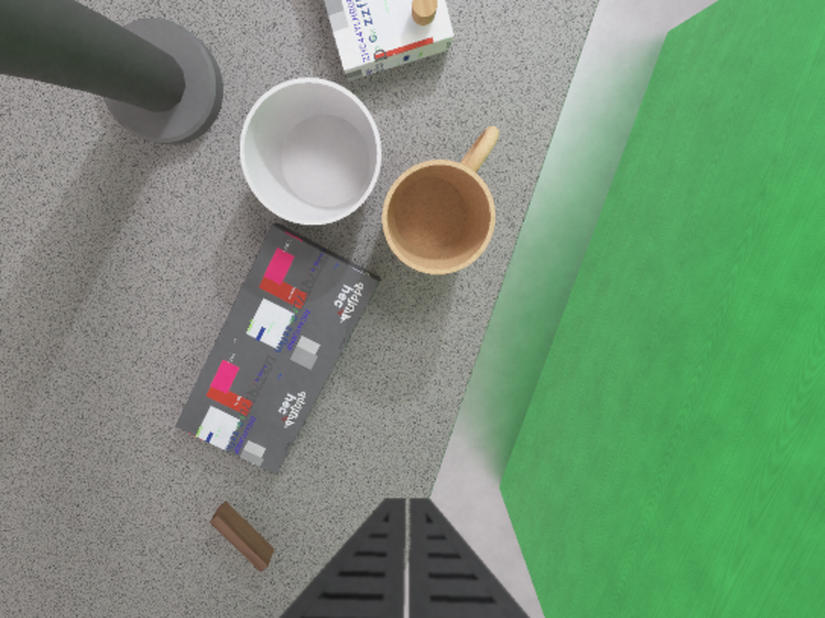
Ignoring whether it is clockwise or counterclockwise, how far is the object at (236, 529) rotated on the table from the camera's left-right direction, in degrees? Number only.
50
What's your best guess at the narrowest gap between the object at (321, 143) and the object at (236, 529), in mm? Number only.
283
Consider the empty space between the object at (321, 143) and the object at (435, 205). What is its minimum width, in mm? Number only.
11
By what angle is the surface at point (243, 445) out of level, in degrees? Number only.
0
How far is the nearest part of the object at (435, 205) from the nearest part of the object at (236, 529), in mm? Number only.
294
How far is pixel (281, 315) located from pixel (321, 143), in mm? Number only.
144
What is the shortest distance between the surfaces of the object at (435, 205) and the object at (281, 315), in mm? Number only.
33
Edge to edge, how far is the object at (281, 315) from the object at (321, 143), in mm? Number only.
20
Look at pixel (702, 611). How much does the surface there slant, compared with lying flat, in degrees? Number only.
90
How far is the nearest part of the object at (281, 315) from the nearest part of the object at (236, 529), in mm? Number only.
62
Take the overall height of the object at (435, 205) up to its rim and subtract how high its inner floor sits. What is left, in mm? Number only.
86
